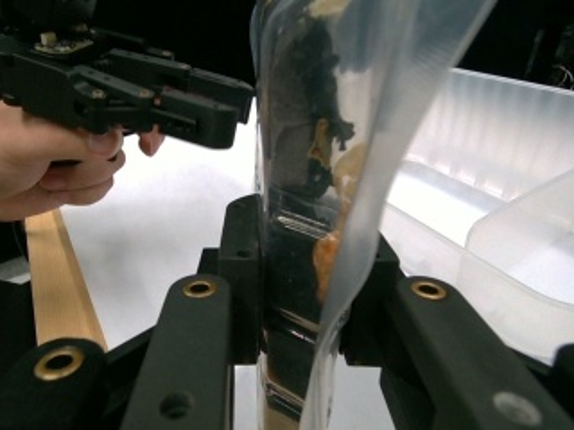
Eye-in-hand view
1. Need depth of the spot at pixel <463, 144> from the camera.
13.8 inches
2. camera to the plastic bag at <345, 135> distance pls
2.7 inches
